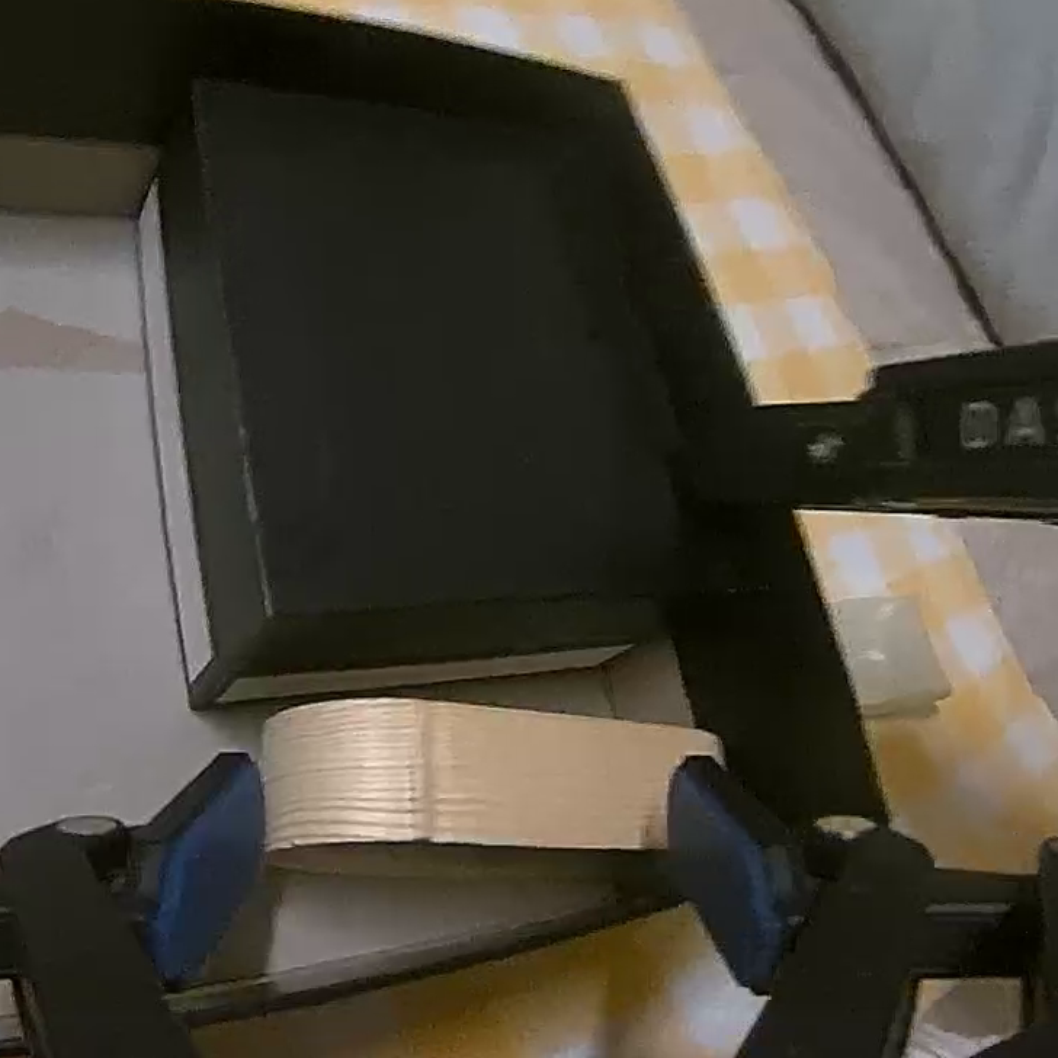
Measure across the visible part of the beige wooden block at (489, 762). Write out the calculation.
Actual span ≈ 2.1 cm
Endpoints: (487, 705), (492, 848)
Span in the image = sqrt((492 - 487)^2 + (848 - 705)^2) = 143 px
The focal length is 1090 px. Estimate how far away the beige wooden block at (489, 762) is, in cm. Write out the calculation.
Depth = focal length * actual span / span in the image = 1090 * 2.1 / 143 = 16.0 cm
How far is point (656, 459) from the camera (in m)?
0.212
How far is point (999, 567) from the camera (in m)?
0.359
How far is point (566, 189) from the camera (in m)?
0.234
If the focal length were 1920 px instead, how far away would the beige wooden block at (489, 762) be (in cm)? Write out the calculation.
Depth = focal length * actual span / span in the image = 1920 * 2.1 / 143 = 28.2 cm
